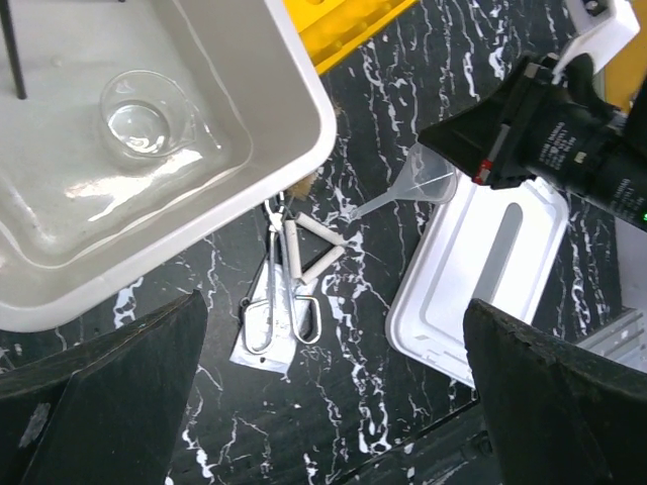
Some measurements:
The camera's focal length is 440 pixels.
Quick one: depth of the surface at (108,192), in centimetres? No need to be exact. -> Roughly 34cm from the viewpoint.
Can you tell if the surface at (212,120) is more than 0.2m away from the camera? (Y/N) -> Y
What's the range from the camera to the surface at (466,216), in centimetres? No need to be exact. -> Its depth is about 51cm.
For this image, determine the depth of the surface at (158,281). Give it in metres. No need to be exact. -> Roughly 0.37m from the viewpoint.
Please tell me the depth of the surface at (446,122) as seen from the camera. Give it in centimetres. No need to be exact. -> Its depth is about 38cm.
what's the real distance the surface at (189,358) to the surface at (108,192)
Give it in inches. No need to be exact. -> Around 10in.
